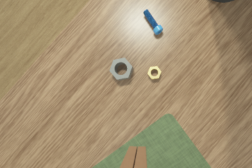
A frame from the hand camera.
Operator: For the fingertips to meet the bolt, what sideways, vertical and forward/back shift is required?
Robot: right by 1.8 cm, up by 16.6 cm, forward by 10.2 cm
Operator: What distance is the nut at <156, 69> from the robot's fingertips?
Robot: 13.8 cm
